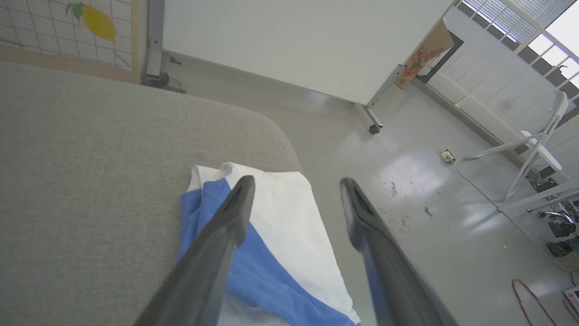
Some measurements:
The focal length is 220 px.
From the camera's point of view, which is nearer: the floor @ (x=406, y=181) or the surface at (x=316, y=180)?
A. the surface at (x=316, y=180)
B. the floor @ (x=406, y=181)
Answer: A. the surface at (x=316, y=180)
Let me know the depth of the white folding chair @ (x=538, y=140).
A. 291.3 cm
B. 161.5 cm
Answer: B. 161.5 cm
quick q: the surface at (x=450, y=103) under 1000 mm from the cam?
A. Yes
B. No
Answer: B. No
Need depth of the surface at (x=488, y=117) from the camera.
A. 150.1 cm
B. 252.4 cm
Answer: B. 252.4 cm
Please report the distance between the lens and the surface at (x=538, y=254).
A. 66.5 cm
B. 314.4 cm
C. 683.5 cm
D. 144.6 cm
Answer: D. 144.6 cm
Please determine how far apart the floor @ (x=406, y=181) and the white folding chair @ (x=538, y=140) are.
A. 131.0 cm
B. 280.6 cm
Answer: A. 131.0 cm
